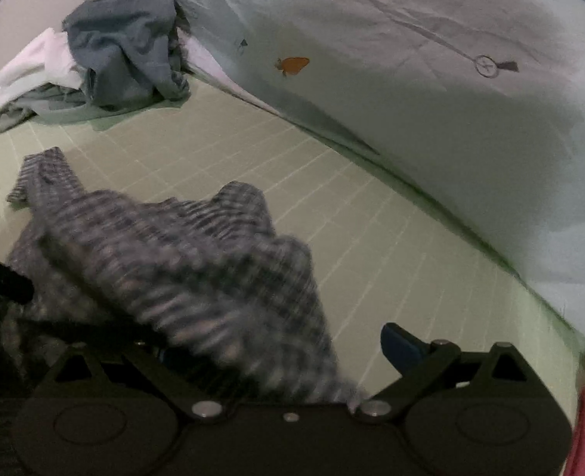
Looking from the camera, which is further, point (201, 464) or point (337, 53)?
point (337, 53)

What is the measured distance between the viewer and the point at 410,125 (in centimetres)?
32.8

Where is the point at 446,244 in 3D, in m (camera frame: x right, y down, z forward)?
(0.206, 0.006, 0.344)

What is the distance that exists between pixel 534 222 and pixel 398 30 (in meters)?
0.290

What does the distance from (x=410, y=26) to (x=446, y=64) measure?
0.058 metres

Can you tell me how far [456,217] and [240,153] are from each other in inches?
12.18

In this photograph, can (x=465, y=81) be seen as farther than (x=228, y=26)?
No

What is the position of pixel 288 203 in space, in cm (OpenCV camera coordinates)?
(-0.5, -3.9, 31.9)

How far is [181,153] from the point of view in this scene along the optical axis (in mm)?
340

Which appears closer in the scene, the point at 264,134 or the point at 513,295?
the point at 513,295

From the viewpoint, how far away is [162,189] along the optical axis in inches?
11.41

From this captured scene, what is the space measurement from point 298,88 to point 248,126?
3.80 inches

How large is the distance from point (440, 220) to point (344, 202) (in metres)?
0.151

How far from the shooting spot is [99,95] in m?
0.332

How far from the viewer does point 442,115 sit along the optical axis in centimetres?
28.9

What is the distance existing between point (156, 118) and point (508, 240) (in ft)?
1.796

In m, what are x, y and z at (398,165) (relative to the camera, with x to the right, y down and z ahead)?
(0.151, -0.106, 0.386)

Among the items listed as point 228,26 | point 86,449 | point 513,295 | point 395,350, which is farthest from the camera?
point 228,26

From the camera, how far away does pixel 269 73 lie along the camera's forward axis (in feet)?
1.341

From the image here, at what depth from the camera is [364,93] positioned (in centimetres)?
33.6

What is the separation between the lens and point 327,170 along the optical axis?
383 millimetres

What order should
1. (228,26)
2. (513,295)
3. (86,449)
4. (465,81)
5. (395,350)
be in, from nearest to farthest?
(86,449) < (395,350) < (465,81) < (513,295) < (228,26)

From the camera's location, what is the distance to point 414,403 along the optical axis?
5.4 centimetres
